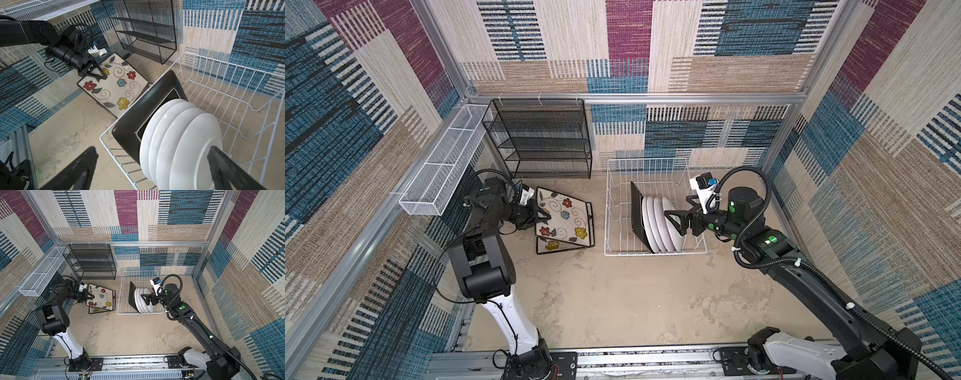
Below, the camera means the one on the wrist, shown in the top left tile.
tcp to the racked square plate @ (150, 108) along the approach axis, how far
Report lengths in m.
0.148m
